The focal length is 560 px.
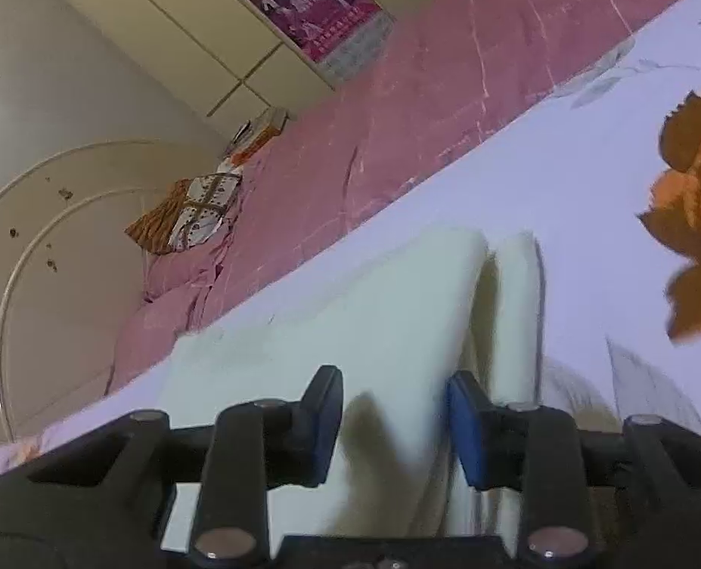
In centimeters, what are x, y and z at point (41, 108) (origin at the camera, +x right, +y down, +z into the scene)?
(-119.8, -65.0, 185.2)

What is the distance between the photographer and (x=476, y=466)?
9.7 cm

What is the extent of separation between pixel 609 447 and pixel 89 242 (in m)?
1.90

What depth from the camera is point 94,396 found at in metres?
1.51

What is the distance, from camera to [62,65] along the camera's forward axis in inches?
79.15

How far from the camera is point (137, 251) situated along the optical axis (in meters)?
1.88

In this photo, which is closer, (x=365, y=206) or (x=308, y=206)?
(x=365, y=206)

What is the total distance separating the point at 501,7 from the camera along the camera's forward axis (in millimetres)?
1100

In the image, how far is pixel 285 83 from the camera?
7.927ft

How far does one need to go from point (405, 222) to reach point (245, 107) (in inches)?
95.01

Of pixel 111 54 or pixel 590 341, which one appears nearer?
pixel 590 341

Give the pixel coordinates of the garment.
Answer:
(401, 326)

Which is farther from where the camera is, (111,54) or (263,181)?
(111,54)

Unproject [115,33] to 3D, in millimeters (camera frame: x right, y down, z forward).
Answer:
(-1119, -1142, 2273)

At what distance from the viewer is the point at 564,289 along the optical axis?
0.18 m

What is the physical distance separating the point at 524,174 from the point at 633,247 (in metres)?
0.08

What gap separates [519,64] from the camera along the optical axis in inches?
34.40

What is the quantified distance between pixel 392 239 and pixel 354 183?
806 mm
